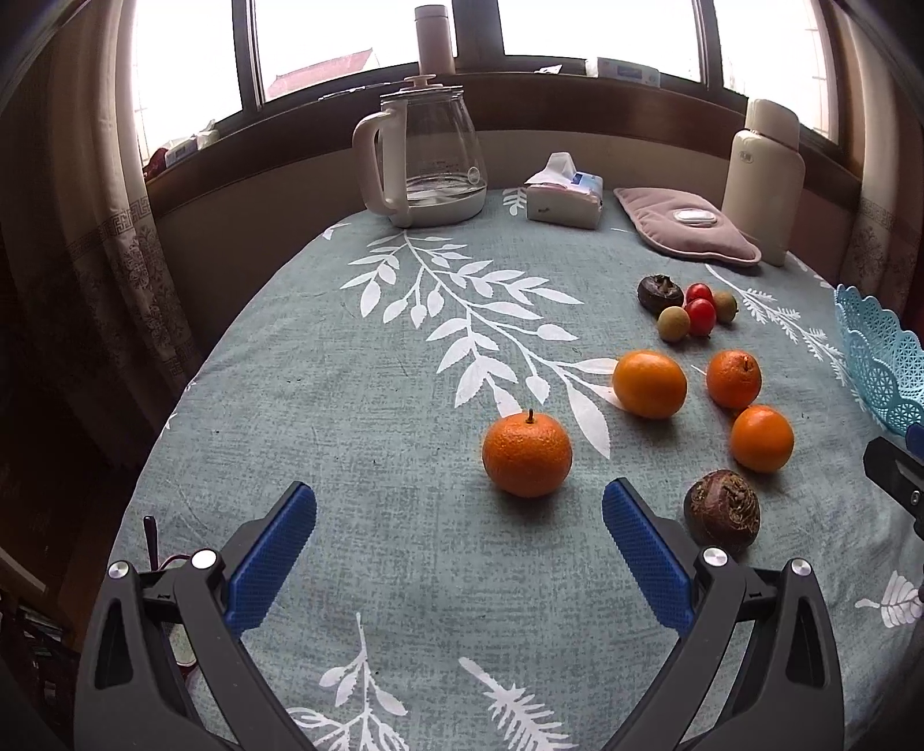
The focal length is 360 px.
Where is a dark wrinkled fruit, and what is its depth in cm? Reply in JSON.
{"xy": [659, 293], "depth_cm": 24.8}
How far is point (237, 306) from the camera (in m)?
0.765
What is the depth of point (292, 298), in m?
0.302
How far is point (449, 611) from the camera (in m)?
0.121
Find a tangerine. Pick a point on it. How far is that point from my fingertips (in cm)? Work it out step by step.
Where the fingertips would meet: at (457, 474), depth: about 13.1 cm
Tangerine: at (524, 449), depth: about 14.3 cm
Forward = object depth - fingertip depth = 14.3 - 13.1 = 1.2 cm
Right of the fingertips: about 2.8 cm
Down from the fingertips: about -0.7 cm
Total distance = sqrt(forward^2 + right^2 + down^2) = sqrt(1.2^2 + 2.8^2 + (-0.7)^2) = 3.1 cm
